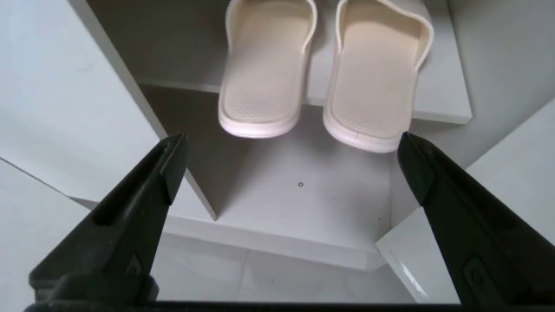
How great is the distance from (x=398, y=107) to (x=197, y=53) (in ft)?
0.758

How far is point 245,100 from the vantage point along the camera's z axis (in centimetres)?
26.9

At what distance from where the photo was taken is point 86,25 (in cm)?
17.9

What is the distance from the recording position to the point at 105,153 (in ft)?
1.062

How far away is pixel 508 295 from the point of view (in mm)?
69

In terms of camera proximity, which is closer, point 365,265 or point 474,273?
point 474,273

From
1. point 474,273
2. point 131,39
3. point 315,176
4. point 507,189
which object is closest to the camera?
point 474,273

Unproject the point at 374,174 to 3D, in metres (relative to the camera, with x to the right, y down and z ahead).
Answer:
(0.171, 0.035, 0.495)

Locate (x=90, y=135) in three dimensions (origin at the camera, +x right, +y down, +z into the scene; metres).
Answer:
(-0.196, -0.020, 0.295)

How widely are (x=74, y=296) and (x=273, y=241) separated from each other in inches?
21.63

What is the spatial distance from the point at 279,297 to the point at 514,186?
1.530 feet

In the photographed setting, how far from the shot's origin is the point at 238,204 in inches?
19.04

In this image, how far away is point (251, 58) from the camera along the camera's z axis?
30.0 centimetres

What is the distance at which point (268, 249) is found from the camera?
0.586m

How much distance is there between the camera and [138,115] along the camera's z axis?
0.817ft

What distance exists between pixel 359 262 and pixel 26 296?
669mm

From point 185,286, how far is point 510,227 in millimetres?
605

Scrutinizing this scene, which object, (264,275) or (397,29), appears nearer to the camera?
(397,29)

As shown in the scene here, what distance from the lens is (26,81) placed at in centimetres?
23.7

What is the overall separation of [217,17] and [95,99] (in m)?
0.195

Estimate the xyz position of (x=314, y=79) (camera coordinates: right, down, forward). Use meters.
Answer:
(0.039, -0.078, 0.290)

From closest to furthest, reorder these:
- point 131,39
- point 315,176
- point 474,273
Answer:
point 474,273, point 131,39, point 315,176
